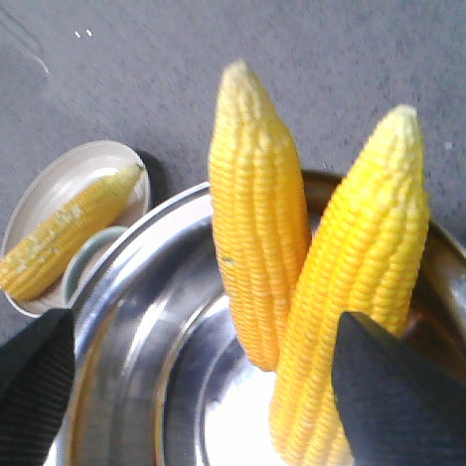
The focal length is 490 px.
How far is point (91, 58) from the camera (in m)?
0.675
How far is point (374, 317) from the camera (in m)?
0.184
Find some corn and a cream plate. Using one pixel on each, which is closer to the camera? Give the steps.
Corn: pixel (361, 267), depth ≈ 18.2 cm
Cream plate: pixel (91, 161), depth ≈ 53.6 cm
Depths: 18.2 < 53.6
Answer: corn
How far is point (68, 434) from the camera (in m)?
0.254
